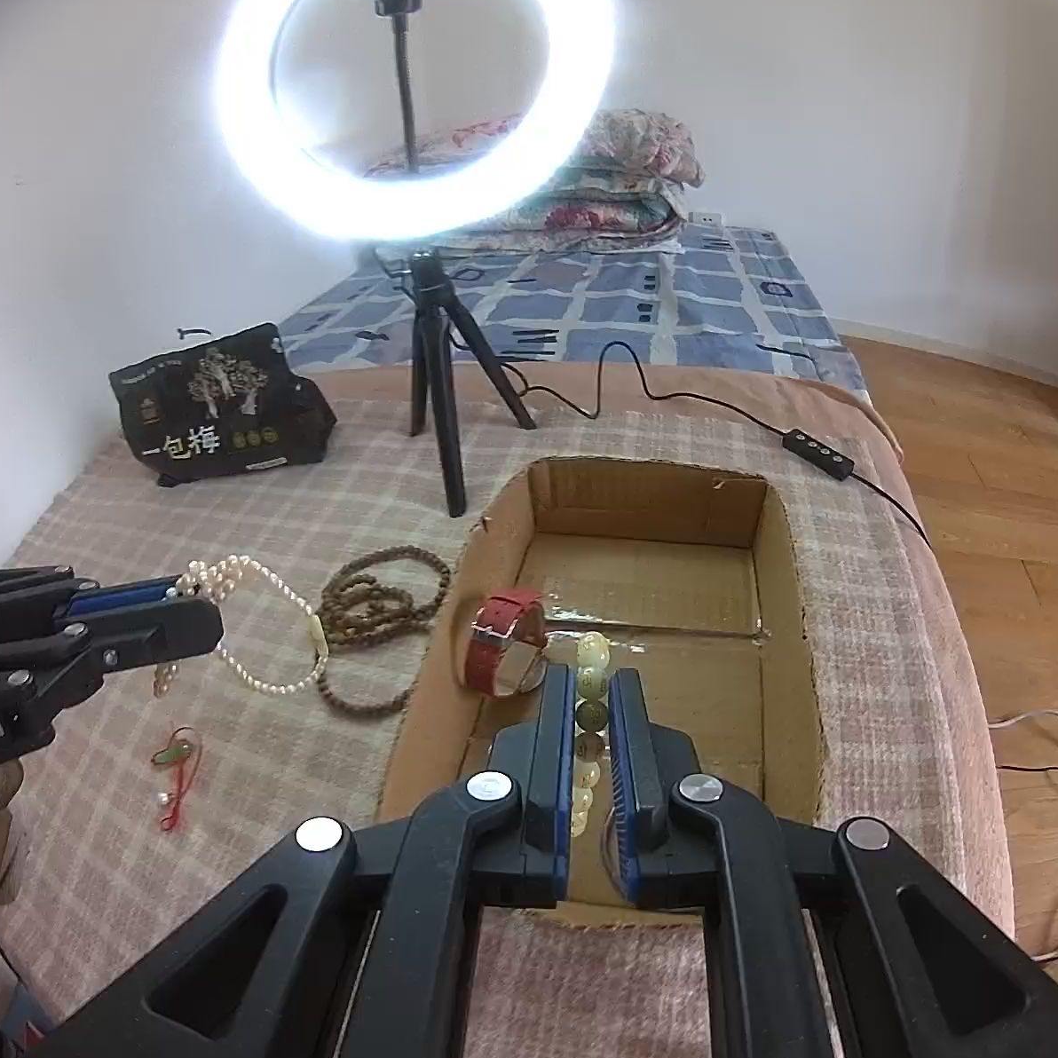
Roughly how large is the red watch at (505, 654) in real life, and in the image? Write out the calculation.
Actual size ≈ 5.5 cm
Opposite edges: (504, 695), (507, 589)
Apparent size = √((507 − 504)² + (695 − 589)²) = 106 px
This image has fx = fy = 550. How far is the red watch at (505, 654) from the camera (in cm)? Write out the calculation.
Depth = focal length × actual size ÷ apparent size = 550 × 5.5 ÷ 106 = 28.5 cm
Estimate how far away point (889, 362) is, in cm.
135.9
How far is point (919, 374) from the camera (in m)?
1.314
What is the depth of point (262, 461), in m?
0.467
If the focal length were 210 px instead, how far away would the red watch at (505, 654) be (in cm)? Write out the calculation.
Depth = focal length × actual size ÷ apparent size = 210 × 5.5 ÷ 106 = 10.9 cm
